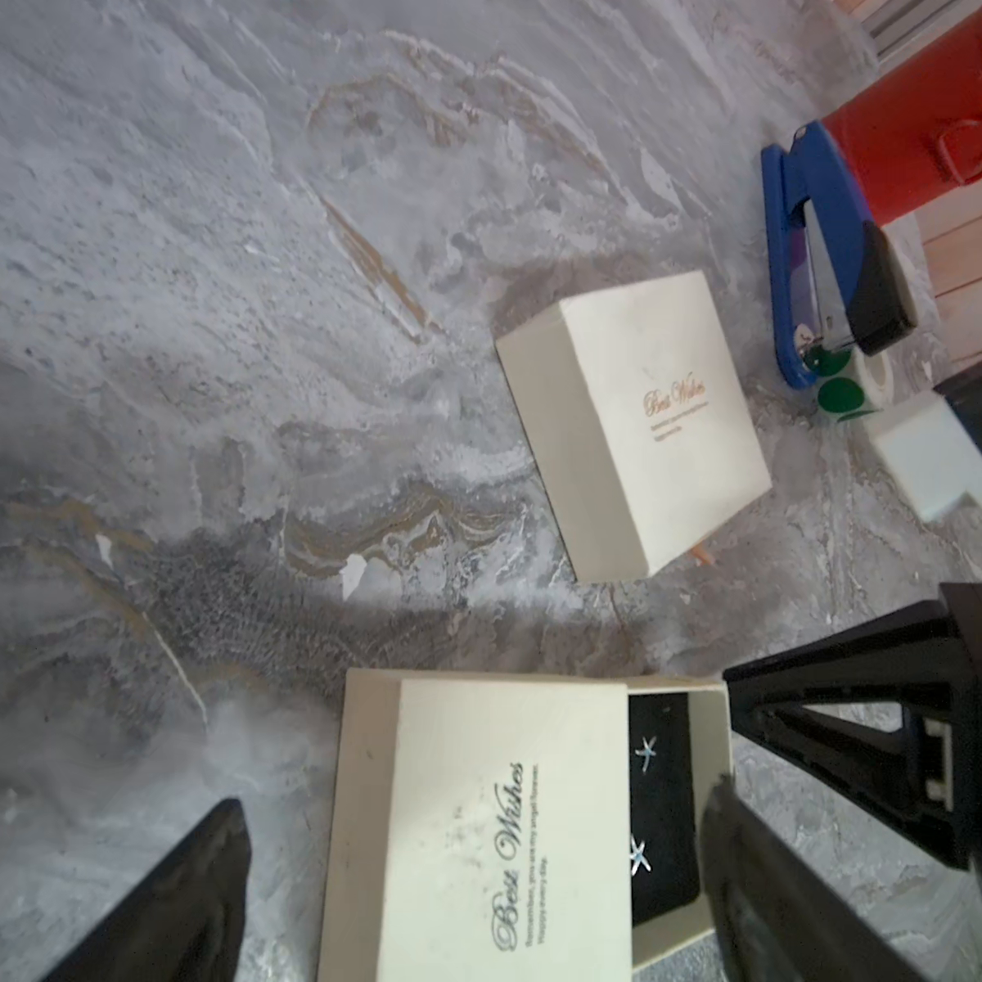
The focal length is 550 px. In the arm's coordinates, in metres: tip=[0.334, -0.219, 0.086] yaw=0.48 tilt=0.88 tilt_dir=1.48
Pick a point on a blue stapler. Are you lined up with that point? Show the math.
Blue stapler: pixel (803, 172)
Spot straight below the gripper: (380, 771)
Gap right in the image ~ 0.265 m
Gap up in the image ~ 0.290 m
Image right, in the arm's axes = (cos(yaw), sin(yaw)) = (cos(0.48), sin(0.48)) = (0.887, 0.462)
Image up, in the arm's axes = (-sin(yaw), cos(yaw)) = (-0.462, 0.887)
Move = gap right * image right + gap up * image up = 0.265 * (0.887, 0.462) + 0.290 * (-0.462, 0.887) = (0.101, 0.380) m
Target = tip + move = (0.334, -0.219) + (0.101, 0.380) = (0.435, 0.161) m
Distance to move = sqrt(0.101**2 + 0.380**2) = 0.393 m
Lined up (within 0.02 m)? 0.393 >= 0.02, so no
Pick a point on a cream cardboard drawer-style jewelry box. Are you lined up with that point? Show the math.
Cream cardboard drawer-style jewelry box: pixel (628, 397)
Spot straight below the gripper: (380, 771)
Gap right in the image ~ 0.084 m
Gap up in the image ~ 0.104 m
Image right, in the arm's axes = (cos(yaw), sin(yaw)) = (cos(0.48), sin(0.48)) = (0.887, 0.462)
Image up, in the arm's axes = (-sin(yaw), cos(yaw)) = (-0.462, 0.887)
Move = gap right * image right + gap up * image up = 0.084 * (0.887, 0.462) + 0.104 * (-0.462, 0.887) = (0.026, 0.131) m
Target = tip + move = (0.334, -0.219) + (0.026, 0.131) = (0.360, -0.088) m
Distance to move = sqrt(0.026**2 + 0.131**2) = 0.134 m
Lined up (within 0.02 m)? 0.134 >= 0.02, so no
